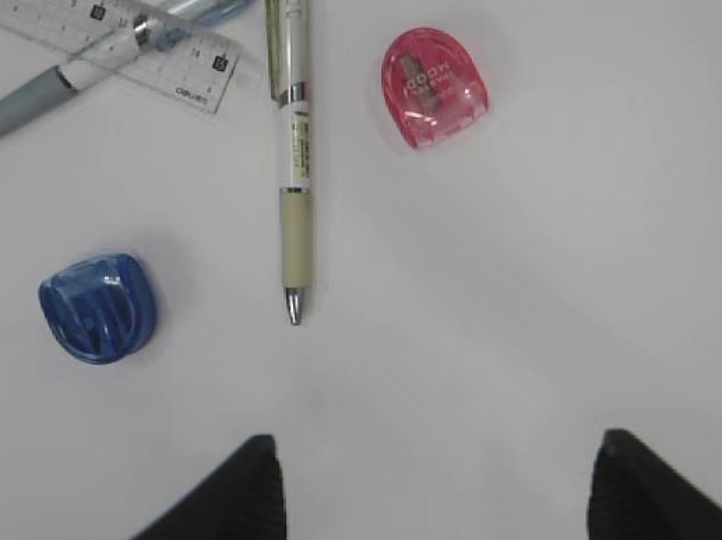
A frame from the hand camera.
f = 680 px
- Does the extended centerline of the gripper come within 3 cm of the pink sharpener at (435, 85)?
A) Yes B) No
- B
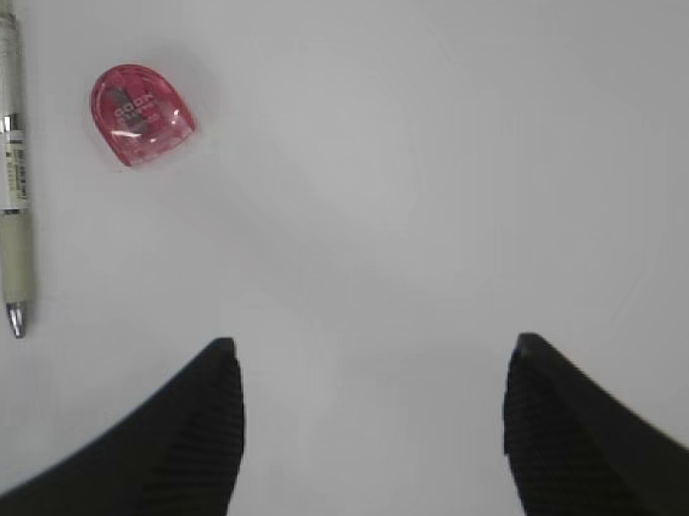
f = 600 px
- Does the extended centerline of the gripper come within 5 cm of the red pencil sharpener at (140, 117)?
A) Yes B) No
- B
